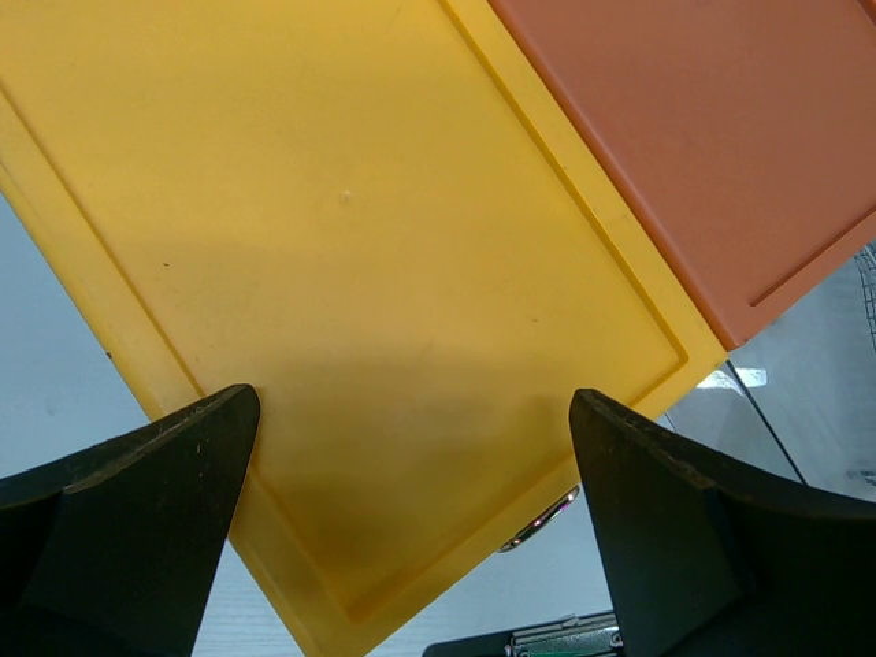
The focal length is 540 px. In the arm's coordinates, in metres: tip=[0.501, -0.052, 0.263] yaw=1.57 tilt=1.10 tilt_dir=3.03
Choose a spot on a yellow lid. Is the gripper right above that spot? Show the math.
Yellow lid: pixel (333, 204)
Going straight down, the gripper lands at: (406, 401)
Error right in the picture ≈ -0.024 m
Error up in the picture ≈ 0.061 m
Picture right, in the arm's axes = (cos(yaw), sin(yaw)) = (cos(1.57), sin(1.57)) = (0.001, 1.000)
Picture up, in the arm's axes = (-sin(yaw), cos(yaw)) = (-1.000, 0.001)
Move = error right × picture right + error up × picture up = -0.024 × (0.001, 1.000) + 0.061 × (-1.000, 0.001) = (-0.061, -0.024) m
Goal = tip + move = (0.501, -0.052) + (-0.061, -0.024) = (0.440, -0.076) m
Distance to move = √((-0.061)² + (-0.024)²) = 0.066 m
Lined up (within 0.02 m)? 0.066 ≥ 0.02, so no
